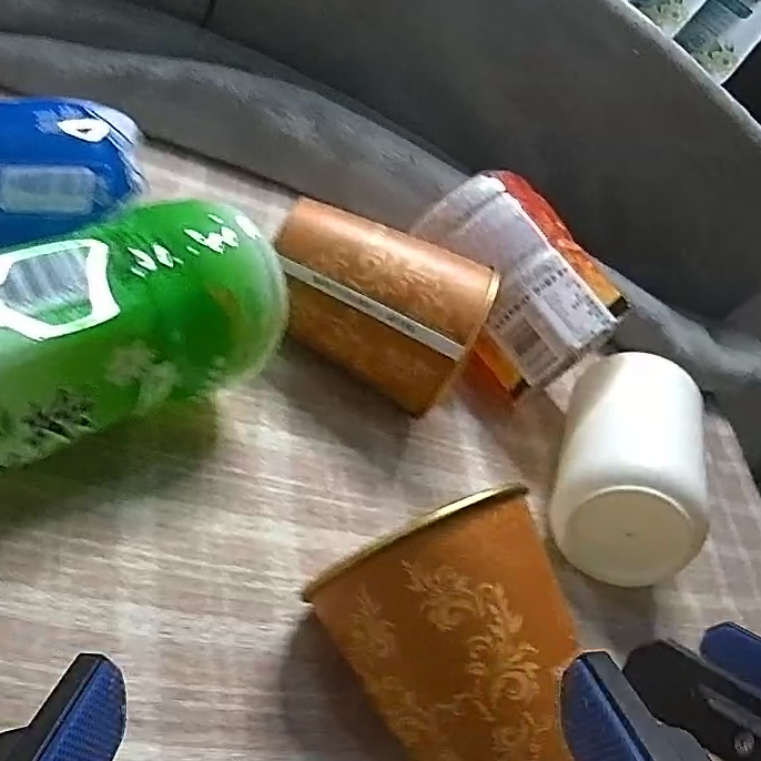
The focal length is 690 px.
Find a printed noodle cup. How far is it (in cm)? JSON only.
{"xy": [448, 616], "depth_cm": 16.5}
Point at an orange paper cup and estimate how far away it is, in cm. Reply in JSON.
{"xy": [393, 305], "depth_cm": 24.8}
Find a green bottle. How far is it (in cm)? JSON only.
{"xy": [11, 355], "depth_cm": 14.6}
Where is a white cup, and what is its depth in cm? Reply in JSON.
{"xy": [627, 500], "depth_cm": 26.0}
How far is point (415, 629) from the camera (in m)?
0.17
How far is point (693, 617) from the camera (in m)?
0.33
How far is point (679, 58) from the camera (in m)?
0.34
